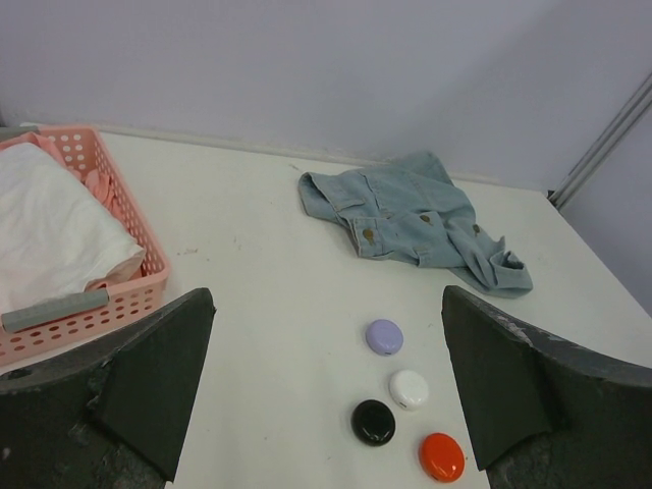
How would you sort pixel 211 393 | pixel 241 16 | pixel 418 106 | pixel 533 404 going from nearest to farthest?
pixel 533 404 < pixel 211 393 < pixel 241 16 < pixel 418 106

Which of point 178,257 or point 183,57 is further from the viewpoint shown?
point 183,57

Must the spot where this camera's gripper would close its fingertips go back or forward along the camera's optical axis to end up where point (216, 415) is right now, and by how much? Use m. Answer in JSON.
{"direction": "forward", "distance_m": 0.253}

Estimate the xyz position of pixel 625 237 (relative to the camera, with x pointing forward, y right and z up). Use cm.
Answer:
(87.0, 64.8, 1.3)

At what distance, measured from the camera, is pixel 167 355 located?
106mm

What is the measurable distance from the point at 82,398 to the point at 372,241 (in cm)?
56.4

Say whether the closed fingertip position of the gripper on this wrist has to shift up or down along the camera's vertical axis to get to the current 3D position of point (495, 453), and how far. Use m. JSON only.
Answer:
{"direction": "down", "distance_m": 0.036}

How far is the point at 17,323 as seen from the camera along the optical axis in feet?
1.08

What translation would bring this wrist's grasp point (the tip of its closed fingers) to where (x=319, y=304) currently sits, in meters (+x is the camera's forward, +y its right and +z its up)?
(0.393, -0.015, -0.063)

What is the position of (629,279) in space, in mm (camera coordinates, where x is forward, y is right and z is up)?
(857, 647, -78)

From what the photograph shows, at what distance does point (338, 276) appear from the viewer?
0.59 m

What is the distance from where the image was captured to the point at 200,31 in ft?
1.94

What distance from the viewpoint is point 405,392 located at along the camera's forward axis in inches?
18.29

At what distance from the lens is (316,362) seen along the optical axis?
0.48 metres

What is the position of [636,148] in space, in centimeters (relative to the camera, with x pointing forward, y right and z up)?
(85.6, 66.2, 20.8)

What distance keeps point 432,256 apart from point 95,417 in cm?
60.7

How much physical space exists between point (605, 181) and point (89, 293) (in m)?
1.04

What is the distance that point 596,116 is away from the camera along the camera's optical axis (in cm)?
86.7

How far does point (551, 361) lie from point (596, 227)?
1.03m

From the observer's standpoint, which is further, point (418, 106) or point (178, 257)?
point (418, 106)

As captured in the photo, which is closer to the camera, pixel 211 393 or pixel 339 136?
pixel 211 393

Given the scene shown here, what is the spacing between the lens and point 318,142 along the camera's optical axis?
777 millimetres

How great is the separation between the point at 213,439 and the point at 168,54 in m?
0.55

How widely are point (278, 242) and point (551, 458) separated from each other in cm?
54.2

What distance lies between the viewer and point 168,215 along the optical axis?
577 mm

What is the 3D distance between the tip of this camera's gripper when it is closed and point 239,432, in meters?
0.31

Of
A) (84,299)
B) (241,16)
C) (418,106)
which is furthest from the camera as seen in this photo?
(418,106)
